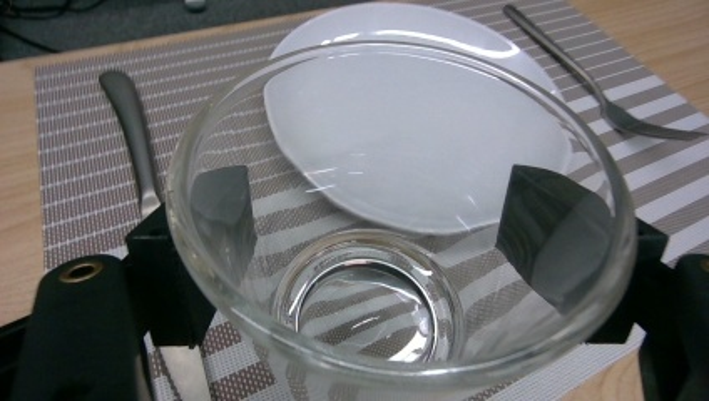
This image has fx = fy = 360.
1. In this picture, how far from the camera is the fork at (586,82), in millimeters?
290
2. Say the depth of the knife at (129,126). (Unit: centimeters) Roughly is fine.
21
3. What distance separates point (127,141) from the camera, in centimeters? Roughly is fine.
21
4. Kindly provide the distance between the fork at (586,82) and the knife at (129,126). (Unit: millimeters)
332
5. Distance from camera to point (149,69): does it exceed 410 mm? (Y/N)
N.
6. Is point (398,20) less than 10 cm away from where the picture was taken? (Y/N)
N.
